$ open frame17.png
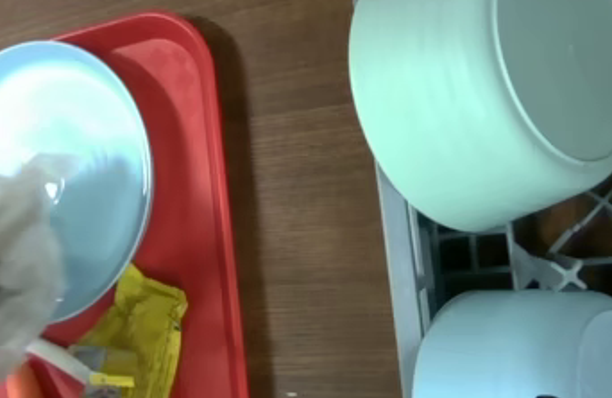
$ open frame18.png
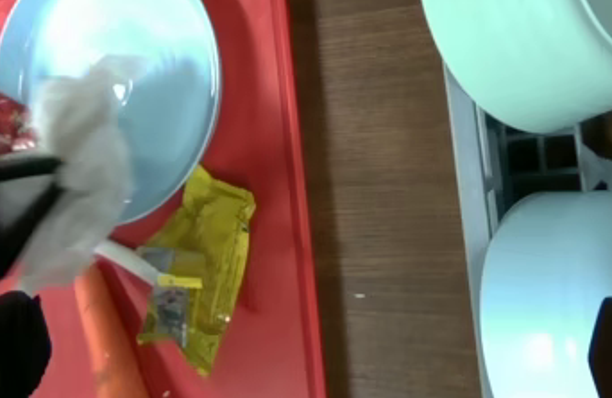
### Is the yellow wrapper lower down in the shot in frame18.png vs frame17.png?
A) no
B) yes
A) no

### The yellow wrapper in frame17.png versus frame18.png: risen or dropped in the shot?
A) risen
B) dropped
B) dropped

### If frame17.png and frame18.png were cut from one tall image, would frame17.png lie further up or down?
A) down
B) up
B) up

